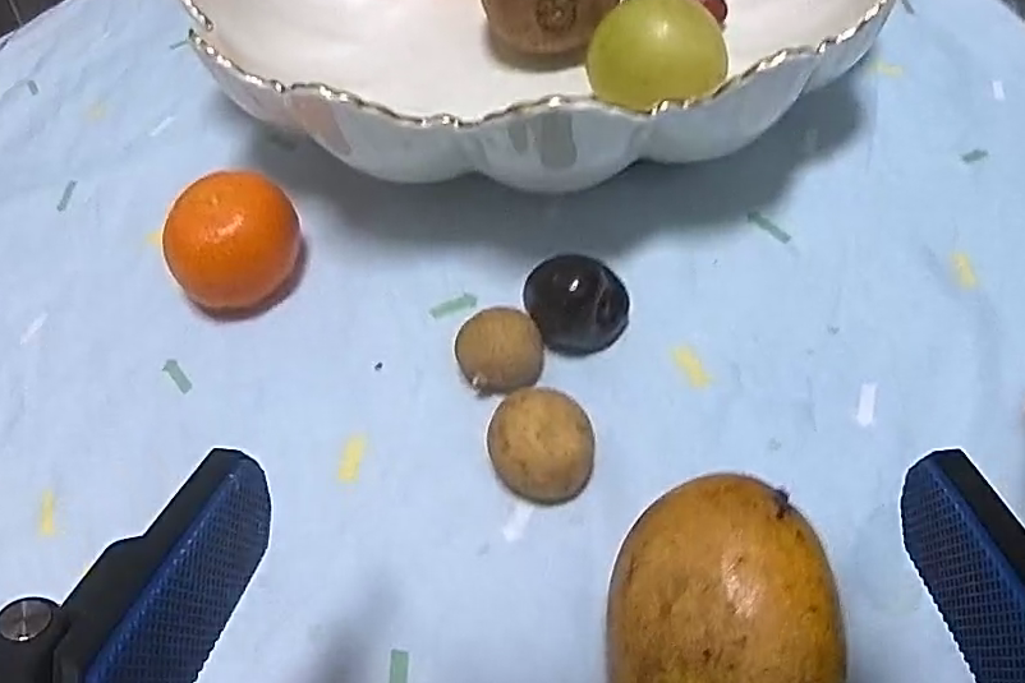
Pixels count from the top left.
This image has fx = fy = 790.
- How wide is the dark round fruit at (x=577, y=301), for grasping purposes?
A: 1.0 inches
B: 1.5 inches
- A
- How far does the light blue cloth at (x=853, y=295) lie from the point of view of this shot?
A: 6.0 inches
B: 13.1 inches
C: 8.9 inches
- C
- How far from the camera would you say the green round fruit at (x=655, y=47) is?
A: 9.6 inches
B: 14.8 inches
- A
